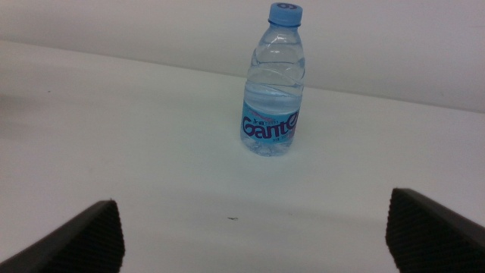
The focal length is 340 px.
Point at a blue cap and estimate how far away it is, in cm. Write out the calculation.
Location: (285, 12)
Opposite edges: (269, 12), (301, 17)
Apparent span = sqrt((301 - 269)^2 + (17 - 12)^2) = 32 px
Real span: about 2.9 cm
Distance = focal length * real span / apparent span = 340 * 2.9 / 32 = 30.8 cm
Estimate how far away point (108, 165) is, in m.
0.36
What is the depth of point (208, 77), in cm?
56.4
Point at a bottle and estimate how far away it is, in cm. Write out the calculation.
Location: (273, 88)
Opposite edges: (247, 76), (302, 83)
Apparent span = sqrt((302 - 247)^2 + (83 - 76)^2) = 55 px
Real span: about 5.8 cm
Distance = focal length * real span / apparent span = 340 * 5.8 / 55 = 35.9 cm
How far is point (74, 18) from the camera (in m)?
0.61
